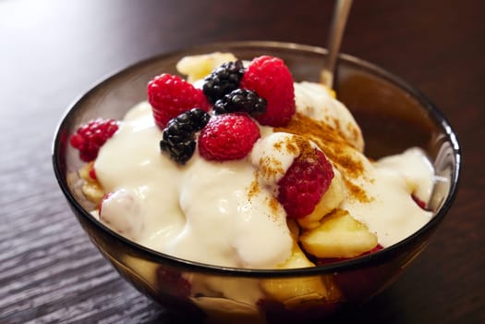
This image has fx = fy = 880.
real length of the fruit salad (inches)?
5 inches

Could you tell me how long the apple slice at x=338, y=237 is in the real world (inches)?
1 inch

The length of the whipped cream is what (inches)?
4 inches

